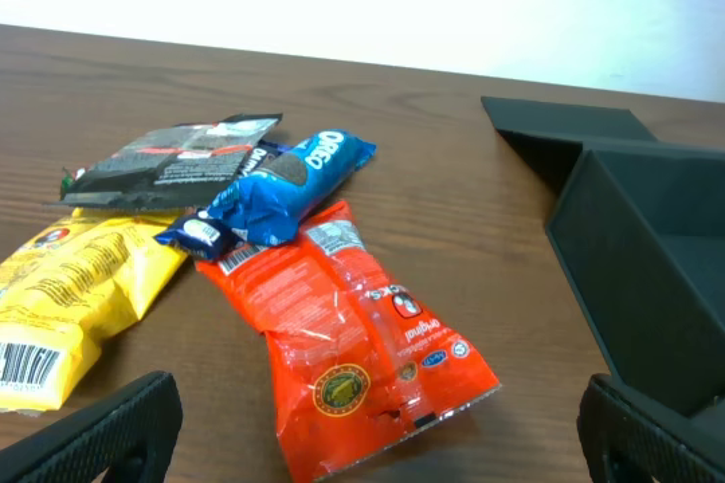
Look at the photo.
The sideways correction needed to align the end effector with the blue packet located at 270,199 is 6 cm left.
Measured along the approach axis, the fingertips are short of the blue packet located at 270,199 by 17 cm.
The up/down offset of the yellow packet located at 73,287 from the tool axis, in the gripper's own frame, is 4 cm down.
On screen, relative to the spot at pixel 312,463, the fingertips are higher.
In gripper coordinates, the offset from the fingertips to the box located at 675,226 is 26 cm right, 8 cm down and 27 cm forward.
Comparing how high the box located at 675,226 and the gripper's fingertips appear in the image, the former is higher.
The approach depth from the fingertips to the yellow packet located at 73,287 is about 11 cm.
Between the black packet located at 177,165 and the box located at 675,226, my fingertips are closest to the black packet.
